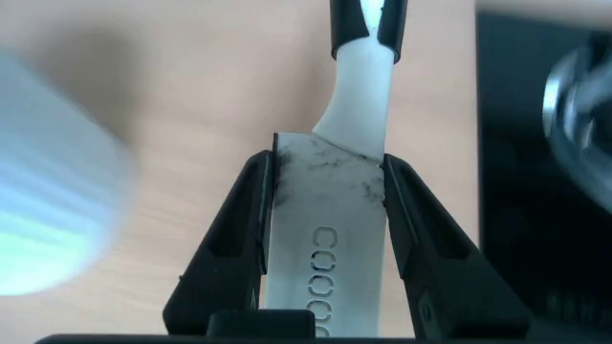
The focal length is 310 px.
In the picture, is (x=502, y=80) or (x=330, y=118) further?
(x=502, y=80)

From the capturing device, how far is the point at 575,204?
0.319m

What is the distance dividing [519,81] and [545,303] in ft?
0.837

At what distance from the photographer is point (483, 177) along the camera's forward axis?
333 mm

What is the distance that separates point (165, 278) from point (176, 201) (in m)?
0.076

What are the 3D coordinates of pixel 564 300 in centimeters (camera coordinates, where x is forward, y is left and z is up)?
(28.1, -23.6, -11.5)

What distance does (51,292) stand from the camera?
0.277 metres

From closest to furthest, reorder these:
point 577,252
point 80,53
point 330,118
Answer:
point 330,118 < point 577,252 < point 80,53

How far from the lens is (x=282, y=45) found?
0.427 meters

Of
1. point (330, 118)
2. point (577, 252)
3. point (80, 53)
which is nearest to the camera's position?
point (330, 118)

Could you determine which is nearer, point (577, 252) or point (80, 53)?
point (577, 252)

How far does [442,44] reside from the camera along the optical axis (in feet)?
1.301

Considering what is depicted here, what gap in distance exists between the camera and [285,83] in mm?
400

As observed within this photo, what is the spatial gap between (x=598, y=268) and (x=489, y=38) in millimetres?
286

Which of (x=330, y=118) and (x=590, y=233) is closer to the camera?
(x=330, y=118)

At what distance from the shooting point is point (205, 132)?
0.361m

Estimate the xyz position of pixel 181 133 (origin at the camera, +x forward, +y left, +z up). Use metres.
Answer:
(0.360, 0.141, 0.046)

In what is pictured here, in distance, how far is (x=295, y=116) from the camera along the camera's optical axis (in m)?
0.376

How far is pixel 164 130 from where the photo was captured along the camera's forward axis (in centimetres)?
36.0

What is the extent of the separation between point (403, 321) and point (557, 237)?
0.603ft

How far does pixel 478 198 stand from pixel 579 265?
105mm

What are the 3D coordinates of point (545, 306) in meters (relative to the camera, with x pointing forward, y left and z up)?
(0.279, -0.217, -0.119)

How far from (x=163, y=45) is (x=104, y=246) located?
282 millimetres
